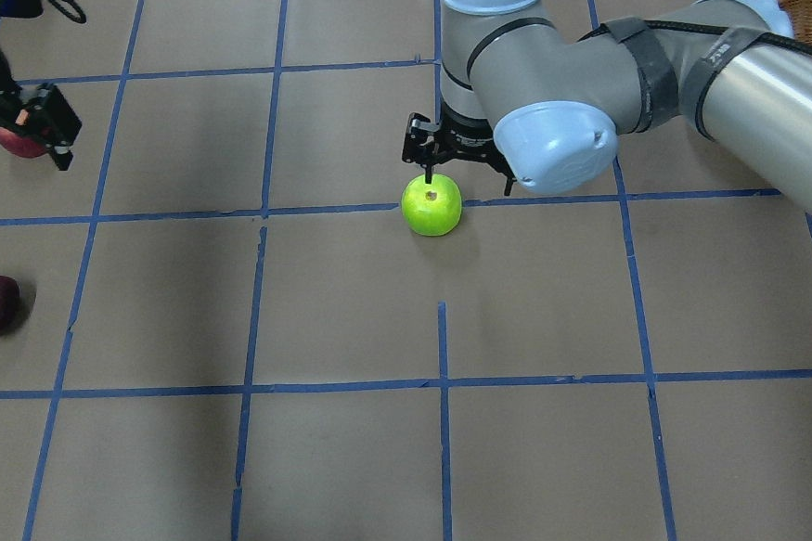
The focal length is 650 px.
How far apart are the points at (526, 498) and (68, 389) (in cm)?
57.2
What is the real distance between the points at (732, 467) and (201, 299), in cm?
67.3
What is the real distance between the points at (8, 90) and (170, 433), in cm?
42.8
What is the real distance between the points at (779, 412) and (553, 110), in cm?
54.2
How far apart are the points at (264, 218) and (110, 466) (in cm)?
35.2
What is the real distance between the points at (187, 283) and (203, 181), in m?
0.150
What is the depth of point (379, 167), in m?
0.909
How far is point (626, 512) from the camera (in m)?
0.716
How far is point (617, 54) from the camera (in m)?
0.448
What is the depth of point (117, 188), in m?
0.921
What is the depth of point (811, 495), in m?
0.718
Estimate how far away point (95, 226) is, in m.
0.901
